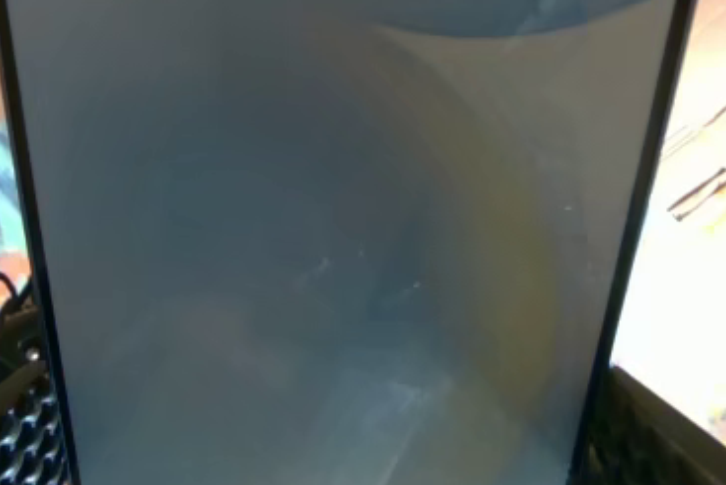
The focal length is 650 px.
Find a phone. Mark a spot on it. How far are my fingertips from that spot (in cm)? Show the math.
Where the fingertips would meet: at (298, 399), depth: about 9.5 cm
Phone: at (339, 12), depth: about 7.1 cm
Ahead = object depth - fingertip depth = 7.1 - 9.5 = -2.4 cm
Right of the fingertips: about 0.5 cm
Down from the fingertips: about -5.1 cm
Total distance = sqrt(ahead^2 + right^2 + down^2) = sqrt((-2.4)^2 + 0.5^2 + (-5.1)^2) = 5.7 cm
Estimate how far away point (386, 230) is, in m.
0.081
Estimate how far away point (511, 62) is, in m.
0.073
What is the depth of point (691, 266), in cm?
101.8
